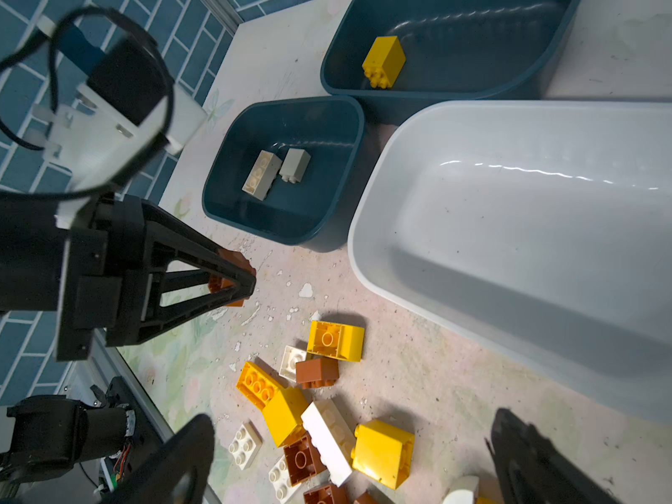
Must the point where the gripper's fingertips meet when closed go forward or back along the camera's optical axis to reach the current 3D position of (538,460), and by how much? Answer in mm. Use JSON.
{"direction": "back", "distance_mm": 28}

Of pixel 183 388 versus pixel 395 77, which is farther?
pixel 183 388

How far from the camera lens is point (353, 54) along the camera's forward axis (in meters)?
0.37

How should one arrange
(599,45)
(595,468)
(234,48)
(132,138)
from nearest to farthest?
(132,138), (595,468), (599,45), (234,48)

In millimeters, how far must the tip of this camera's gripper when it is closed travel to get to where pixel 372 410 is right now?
191

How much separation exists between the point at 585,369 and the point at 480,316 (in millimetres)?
73

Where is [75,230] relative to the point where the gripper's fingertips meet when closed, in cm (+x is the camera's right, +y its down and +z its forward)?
(-11.9, -6.3, 4.0)

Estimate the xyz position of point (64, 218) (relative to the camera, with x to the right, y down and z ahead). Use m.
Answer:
(-0.125, -0.014, 0.137)

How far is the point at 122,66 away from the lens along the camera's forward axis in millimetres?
138

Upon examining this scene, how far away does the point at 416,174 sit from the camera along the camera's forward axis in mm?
291

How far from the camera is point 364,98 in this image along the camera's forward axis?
303 millimetres

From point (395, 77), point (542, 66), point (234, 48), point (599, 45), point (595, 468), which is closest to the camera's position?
point (595, 468)

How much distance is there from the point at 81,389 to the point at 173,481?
714mm

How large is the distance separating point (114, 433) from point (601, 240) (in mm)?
611

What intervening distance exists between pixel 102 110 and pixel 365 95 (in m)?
0.23

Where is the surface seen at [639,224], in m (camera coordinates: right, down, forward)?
(0.217, -0.019, 0.195)

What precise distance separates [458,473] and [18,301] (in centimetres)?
28.8

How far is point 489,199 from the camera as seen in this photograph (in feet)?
0.84

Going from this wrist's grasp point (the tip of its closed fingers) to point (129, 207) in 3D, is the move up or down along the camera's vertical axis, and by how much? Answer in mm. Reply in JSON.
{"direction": "up", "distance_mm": 75}

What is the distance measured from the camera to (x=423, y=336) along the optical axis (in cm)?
25.6

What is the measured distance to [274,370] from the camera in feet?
1.10

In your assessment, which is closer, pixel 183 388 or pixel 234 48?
pixel 183 388

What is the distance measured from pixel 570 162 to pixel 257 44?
61.9cm

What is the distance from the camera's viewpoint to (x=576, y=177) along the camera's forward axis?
0.22 meters

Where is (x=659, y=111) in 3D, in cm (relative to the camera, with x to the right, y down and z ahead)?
(19.1, -7.8, 16.3)

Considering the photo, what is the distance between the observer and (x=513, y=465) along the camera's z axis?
0.07 meters

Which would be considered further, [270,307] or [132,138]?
[270,307]
